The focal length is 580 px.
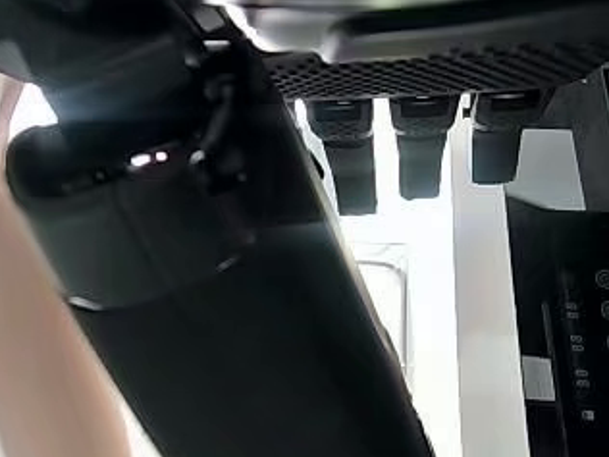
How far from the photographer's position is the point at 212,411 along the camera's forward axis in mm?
76

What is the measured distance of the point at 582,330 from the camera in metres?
0.411

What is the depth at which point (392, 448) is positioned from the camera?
3.37 inches

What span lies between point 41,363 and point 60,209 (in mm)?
306

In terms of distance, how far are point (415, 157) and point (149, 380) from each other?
0.098 metres

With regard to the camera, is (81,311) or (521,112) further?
(521,112)

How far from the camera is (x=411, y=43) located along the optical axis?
0.065 meters

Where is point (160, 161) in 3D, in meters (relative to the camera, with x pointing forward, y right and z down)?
(0.063, -0.015, -0.007)

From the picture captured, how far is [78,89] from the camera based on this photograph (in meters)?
0.063

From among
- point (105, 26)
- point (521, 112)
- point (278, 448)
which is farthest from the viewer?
point (521, 112)

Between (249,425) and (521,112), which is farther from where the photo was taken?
(521,112)

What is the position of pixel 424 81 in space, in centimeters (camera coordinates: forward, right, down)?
(8.9, 1.8, -2.2)

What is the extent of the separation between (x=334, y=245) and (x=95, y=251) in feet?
0.093

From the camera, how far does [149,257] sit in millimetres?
66

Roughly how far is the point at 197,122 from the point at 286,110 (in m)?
0.012

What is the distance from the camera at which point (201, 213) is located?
0.065m

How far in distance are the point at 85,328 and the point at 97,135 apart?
0.078 ft

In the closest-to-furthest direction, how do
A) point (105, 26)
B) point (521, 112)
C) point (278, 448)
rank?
point (105, 26) < point (278, 448) < point (521, 112)

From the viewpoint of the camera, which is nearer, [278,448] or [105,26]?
[105,26]

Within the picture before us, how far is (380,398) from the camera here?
0.083 meters

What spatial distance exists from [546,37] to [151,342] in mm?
58

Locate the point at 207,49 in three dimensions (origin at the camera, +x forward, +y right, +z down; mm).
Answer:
(63, -10, -19)

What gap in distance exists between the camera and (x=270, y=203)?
0.223 ft
